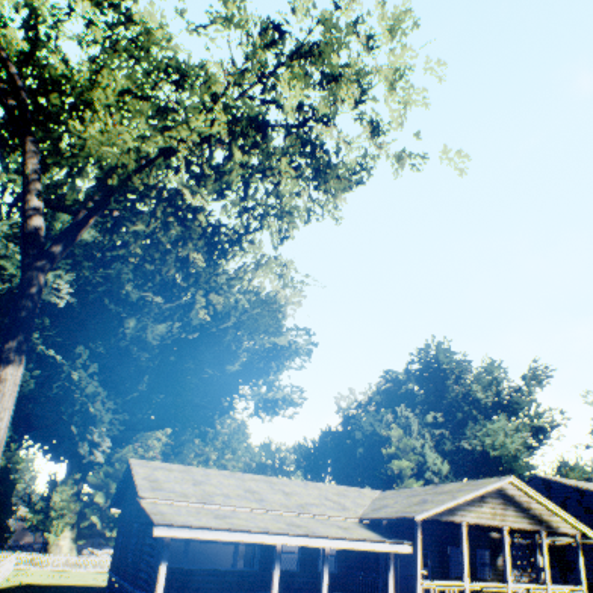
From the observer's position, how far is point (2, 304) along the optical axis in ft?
131

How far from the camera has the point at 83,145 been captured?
11.0 metres

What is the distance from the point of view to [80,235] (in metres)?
12.0

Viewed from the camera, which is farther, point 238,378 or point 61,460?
point 61,460

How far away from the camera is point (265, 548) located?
2066 cm

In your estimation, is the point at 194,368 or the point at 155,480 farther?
the point at 194,368

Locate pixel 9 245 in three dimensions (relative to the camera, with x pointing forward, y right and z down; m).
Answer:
(39.88, -22.35, -3.62)

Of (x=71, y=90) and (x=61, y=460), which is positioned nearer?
(x=71, y=90)

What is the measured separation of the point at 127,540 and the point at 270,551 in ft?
23.8

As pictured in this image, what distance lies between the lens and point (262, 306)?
53007 mm

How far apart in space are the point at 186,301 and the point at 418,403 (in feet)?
107

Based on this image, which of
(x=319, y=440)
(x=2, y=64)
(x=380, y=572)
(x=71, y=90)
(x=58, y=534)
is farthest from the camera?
(x=319, y=440)

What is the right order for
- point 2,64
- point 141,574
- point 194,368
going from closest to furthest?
point 2,64
point 141,574
point 194,368

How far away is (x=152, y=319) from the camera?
146 feet

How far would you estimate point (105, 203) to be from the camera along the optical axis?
11.8 m

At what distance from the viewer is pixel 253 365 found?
51.0 m

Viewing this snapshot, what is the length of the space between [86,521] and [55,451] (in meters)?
24.4

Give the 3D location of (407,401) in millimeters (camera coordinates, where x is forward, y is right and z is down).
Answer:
(62455, 14872, 14227)

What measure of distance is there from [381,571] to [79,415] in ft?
93.6

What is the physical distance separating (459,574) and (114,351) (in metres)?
40.0

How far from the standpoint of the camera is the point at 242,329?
49210 millimetres

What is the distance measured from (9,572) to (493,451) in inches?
1722

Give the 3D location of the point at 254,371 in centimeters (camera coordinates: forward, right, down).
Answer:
(5045, -429, 813)
